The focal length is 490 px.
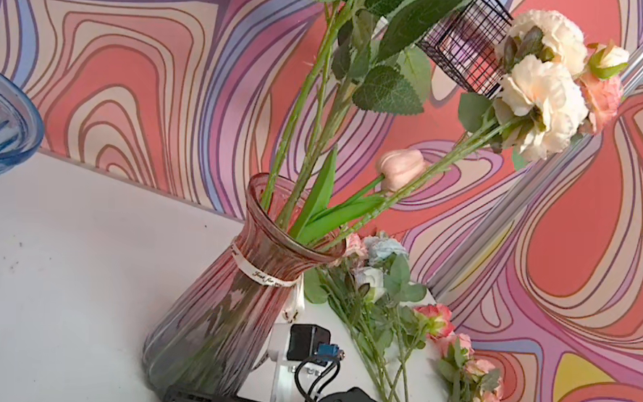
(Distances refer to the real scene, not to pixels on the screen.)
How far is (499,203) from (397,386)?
19.25 inches

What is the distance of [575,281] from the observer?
2.878 ft

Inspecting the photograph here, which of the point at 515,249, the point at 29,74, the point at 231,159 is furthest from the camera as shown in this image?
the point at 515,249

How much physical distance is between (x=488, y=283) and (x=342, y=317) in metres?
0.419

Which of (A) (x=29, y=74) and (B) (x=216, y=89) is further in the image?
(B) (x=216, y=89)

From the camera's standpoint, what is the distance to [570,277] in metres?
0.885

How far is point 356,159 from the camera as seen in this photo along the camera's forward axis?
0.857m

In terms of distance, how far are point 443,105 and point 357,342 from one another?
0.410m

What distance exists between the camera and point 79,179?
2.099ft

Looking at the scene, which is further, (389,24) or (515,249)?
(515,249)

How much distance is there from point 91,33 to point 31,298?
0.316 metres

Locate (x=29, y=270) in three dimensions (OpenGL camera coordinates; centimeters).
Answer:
(-28.3, -6.6, -48.5)

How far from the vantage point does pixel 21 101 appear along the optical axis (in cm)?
29.5

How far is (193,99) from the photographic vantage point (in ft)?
2.307

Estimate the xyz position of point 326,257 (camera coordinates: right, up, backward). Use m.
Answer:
(0.005, -0.045, -0.401)

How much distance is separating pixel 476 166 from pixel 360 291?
1.181 feet

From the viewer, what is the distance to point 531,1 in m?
0.786

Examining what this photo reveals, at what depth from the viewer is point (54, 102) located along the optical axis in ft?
2.120

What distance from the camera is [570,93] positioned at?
370 mm

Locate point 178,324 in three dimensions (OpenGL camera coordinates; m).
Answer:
(-0.133, -0.111, -0.459)

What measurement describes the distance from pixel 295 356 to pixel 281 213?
113 millimetres

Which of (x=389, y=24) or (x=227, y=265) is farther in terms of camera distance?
(x=227, y=265)

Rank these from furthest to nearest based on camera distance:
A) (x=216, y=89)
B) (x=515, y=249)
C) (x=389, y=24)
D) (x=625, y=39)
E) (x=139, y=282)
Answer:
(x=515, y=249)
(x=625, y=39)
(x=216, y=89)
(x=139, y=282)
(x=389, y=24)
